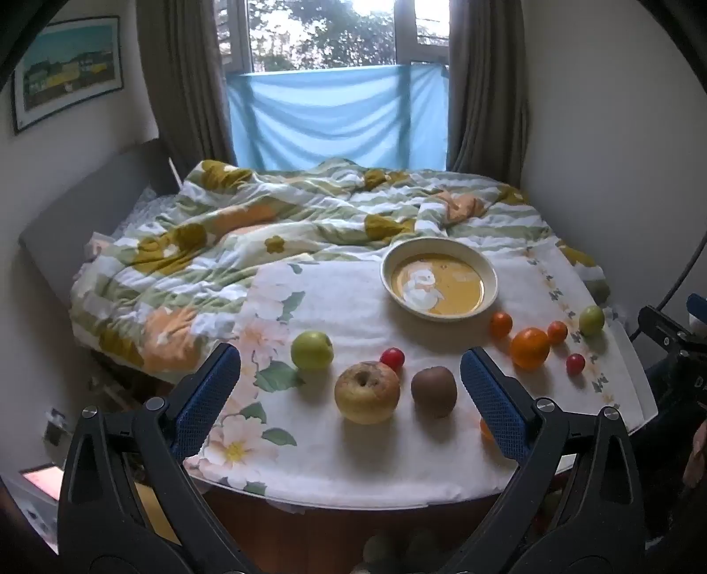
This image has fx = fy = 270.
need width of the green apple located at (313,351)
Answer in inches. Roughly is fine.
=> 2 inches.
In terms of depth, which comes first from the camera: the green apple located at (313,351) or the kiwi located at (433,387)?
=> The kiwi.
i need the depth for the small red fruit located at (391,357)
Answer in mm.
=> 327 millimetres.
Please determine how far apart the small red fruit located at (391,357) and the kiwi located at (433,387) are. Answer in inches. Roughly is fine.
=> 3 inches.
